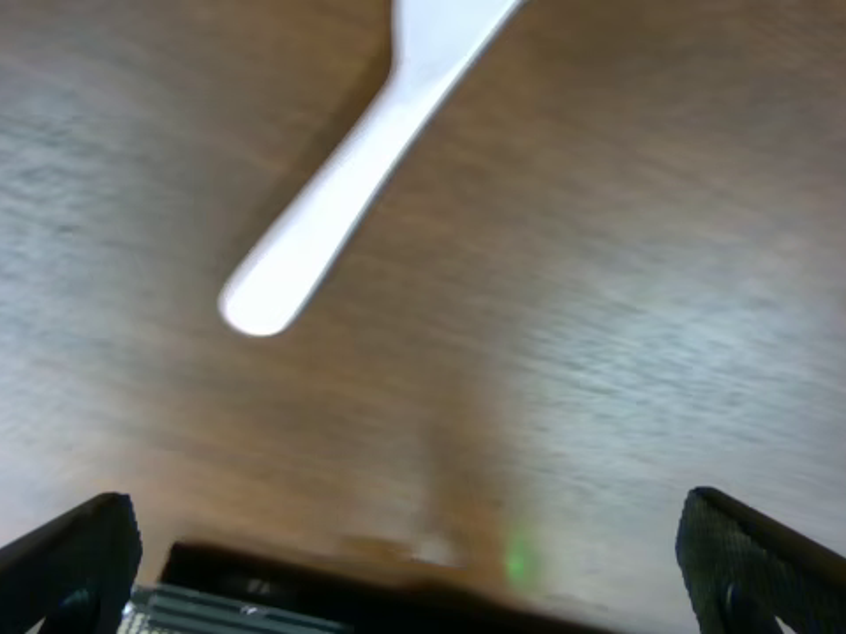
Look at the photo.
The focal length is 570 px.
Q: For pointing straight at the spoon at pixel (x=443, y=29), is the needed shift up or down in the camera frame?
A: up
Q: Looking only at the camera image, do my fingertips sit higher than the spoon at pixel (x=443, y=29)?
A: no
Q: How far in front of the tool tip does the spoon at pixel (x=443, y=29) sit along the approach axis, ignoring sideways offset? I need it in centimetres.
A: 7.0 centimetres
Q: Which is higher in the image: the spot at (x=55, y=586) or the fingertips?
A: the fingertips
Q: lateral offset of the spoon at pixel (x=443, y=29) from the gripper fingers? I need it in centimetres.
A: 0.7 centimetres to the right
